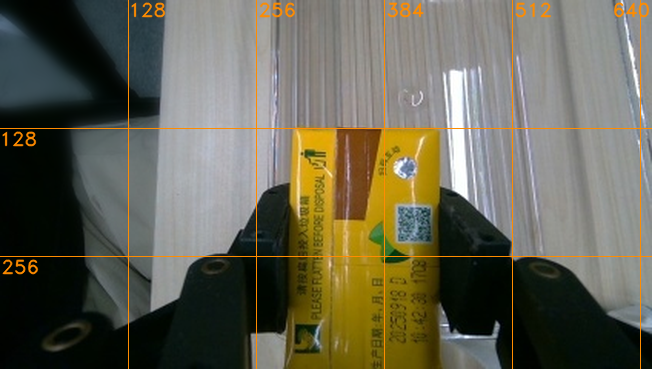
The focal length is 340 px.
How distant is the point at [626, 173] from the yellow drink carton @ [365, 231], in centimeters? 22.5 cm
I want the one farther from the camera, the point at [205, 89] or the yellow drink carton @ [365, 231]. the point at [205, 89]
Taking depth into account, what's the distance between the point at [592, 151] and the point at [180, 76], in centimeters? 27.5 cm
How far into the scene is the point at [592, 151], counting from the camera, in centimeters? 21.4 cm
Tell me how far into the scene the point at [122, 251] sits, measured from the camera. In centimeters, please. 29.9 cm
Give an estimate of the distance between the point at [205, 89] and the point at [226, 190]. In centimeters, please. 7.0 cm
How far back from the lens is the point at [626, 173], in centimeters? 21.2 cm
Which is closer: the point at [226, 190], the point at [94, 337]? the point at [94, 337]
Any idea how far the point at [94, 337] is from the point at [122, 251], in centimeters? 28.8 cm
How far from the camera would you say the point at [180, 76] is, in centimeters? 22.4 cm
